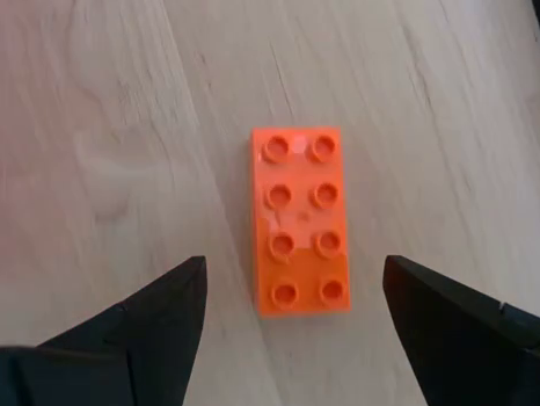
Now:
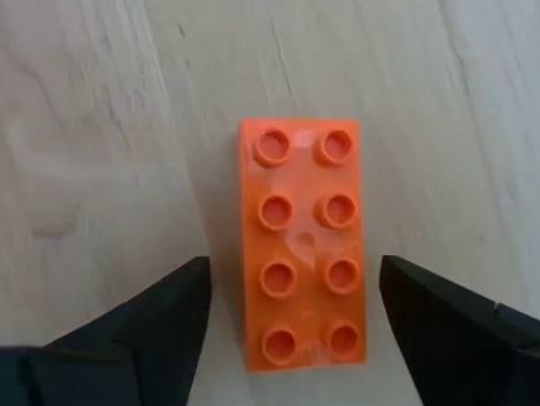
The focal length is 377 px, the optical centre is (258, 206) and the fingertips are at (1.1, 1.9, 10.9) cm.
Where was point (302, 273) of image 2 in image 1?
[300, 242]
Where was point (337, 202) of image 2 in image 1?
[325, 189]
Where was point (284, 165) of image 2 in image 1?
[285, 162]
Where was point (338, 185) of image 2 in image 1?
[326, 175]
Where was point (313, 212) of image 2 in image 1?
[307, 197]
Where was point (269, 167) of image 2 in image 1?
[274, 164]
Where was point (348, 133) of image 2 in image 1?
[332, 137]
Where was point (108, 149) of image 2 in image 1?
[149, 152]
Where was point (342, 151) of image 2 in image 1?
[328, 150]
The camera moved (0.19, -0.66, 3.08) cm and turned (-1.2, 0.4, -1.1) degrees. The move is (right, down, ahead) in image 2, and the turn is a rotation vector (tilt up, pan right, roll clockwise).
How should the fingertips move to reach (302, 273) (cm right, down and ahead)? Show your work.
Same point in image 1: (300, 242)
Lens distortion: small
Without the rotation = (300, 242) rotated by (1.2, -0.4, 1.1) degrees = (297, 235)
Parallax in y = 235 - 273 = -38 px
Pixels from centre = 235 - 206 = 29 px
Depth = (focal length * move down - pixels from centre * move ahead) / parallax = (377 * (-0.66) - 29 * 3.08) / (-38) = (-248.82 - 89.32) / (-38) = -338.14 / (-38) = 8.9 cm
Right of the camera = (x - centre x) * depth / focal length = (302 - 258) * 8.9 / 377 = 1.0 cm
Down from the camera = (y - centre y) * depth / focal length = (273 - 206) * 8.9 / 377 = 1.6 cm
From the fingertips = (right, down, depth) - fingertips = (1.0, 1.6, 8.9) - (1.1, 1.9, 10.9) = (-0.1, -0.3, -2.0) cm
Between the fingers? yes
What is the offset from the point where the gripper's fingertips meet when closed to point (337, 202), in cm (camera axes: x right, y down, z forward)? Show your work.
Same point in image 1: (325, 189)
Lens distortion: small
Without the rotation = (325, 189) rotated by (1.2, -0.4, 1.1) degrees = (323, 182)
Parallax in y = 182 - 202 = -20 px
Pixels from centre = 182 - 206 = -24 px
Depth = (focal length * move down - pixels from centre * move ahead) / parallax = (377 * (-0.66) - (-24) * 3.08) / (-20) = (-248.82 - (-73.92)) / (-20) = -174.9 / (-20) = 8.7 cm
Right of the camera = (x - centre x) * depth / focal length = (337 - 258) * 8.7 / 377 = 1.8 cm
Down from the camera = (y - centre y) * depth / focal length = (202 - 206) * 8.7 / 377 = -0.1 cm
From the fingertips = (right, down, depth) - fingertips = (1.8, -0.1, 8.7) - (1.1, 1.9, 10.9) = (0.7, -2.0, -2.2) cm
Between the fingers? no
